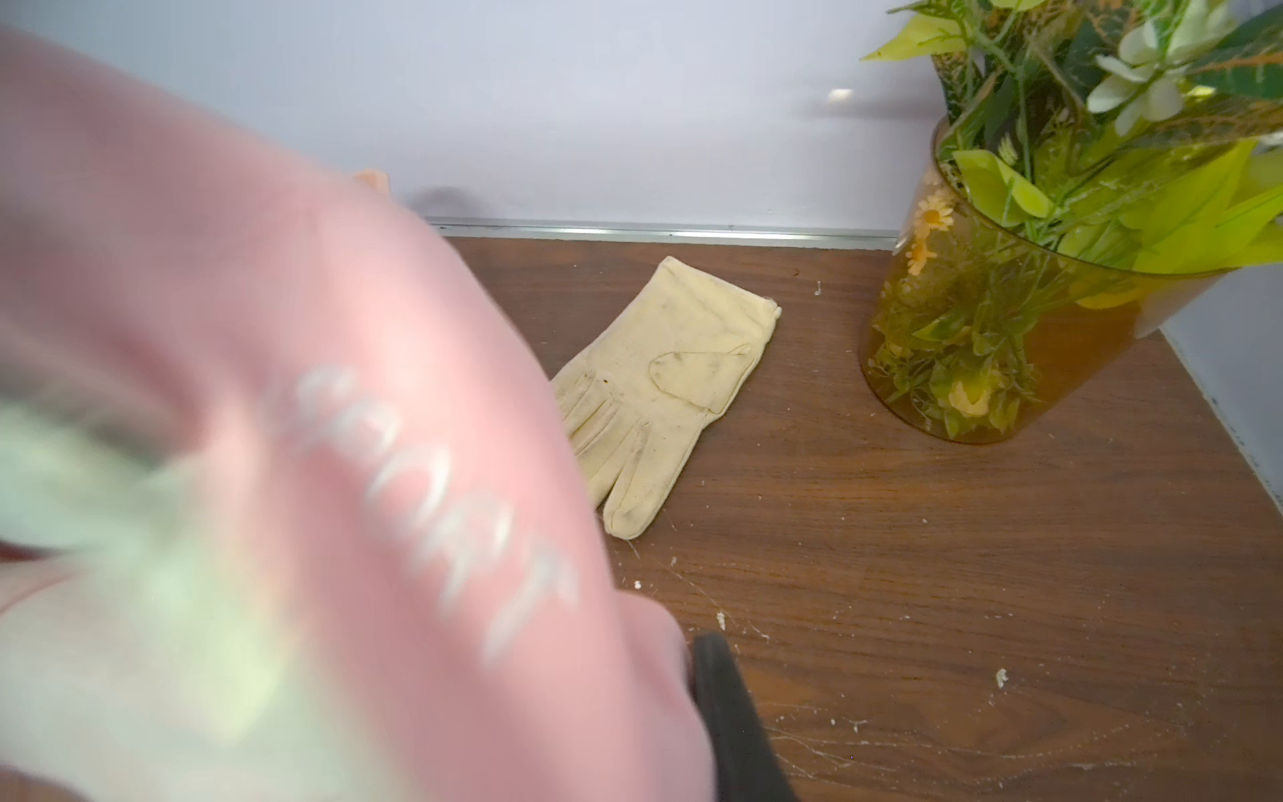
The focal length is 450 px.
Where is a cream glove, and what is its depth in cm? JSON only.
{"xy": [657, 377], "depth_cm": 37.8}
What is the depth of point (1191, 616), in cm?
29.2
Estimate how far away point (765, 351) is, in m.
0.410
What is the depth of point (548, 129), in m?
0.430
